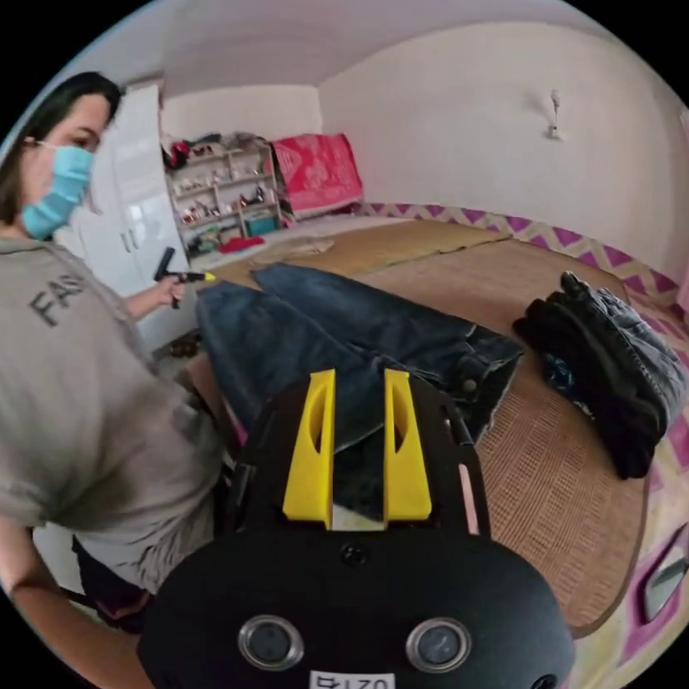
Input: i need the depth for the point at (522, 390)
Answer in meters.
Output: 0.536 meters
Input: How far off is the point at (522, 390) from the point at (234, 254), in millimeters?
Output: 3148 millimeters
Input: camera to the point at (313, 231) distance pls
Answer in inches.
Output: 127.3 inches
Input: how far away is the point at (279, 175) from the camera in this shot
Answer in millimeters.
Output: 3695 millimeters
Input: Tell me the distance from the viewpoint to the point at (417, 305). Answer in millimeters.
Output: 874 millimeters
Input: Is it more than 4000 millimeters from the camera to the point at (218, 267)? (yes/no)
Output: no
